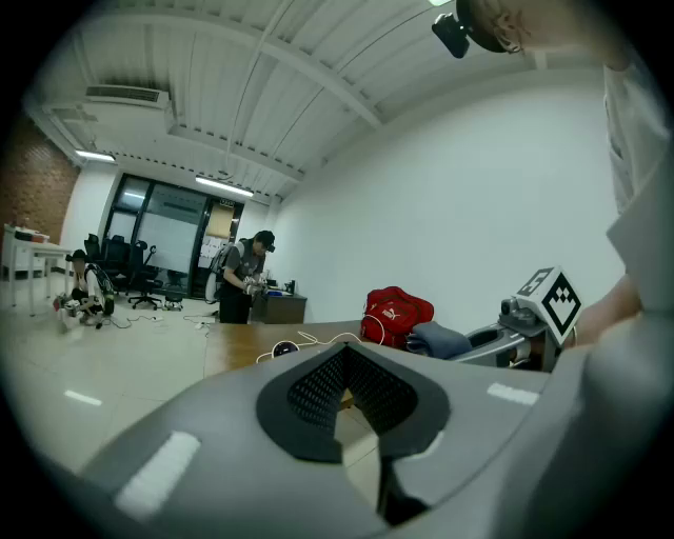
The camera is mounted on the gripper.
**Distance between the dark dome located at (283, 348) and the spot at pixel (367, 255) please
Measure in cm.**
~108.3cm.

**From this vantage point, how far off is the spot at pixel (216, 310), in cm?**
~266.2cm.

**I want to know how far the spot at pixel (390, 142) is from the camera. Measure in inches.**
~51.6in.

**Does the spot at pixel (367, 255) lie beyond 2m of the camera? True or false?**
False.

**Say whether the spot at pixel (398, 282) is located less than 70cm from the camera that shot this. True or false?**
False.

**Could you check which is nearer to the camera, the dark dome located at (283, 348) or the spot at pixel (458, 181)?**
The dark dome located at (283, 348).

